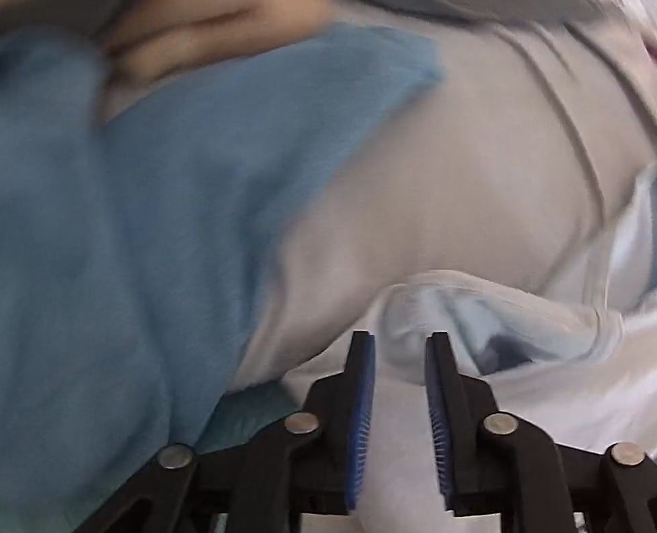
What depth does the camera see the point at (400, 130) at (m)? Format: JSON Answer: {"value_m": 0.178}
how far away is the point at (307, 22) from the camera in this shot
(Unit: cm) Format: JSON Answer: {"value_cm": 19.0}
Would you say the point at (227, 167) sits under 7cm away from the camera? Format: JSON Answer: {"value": false}
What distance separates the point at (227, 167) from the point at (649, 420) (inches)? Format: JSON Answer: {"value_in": 10.0}
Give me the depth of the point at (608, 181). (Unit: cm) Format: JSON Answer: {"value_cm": 20.4}
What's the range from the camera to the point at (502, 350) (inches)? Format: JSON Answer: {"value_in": 6.1}
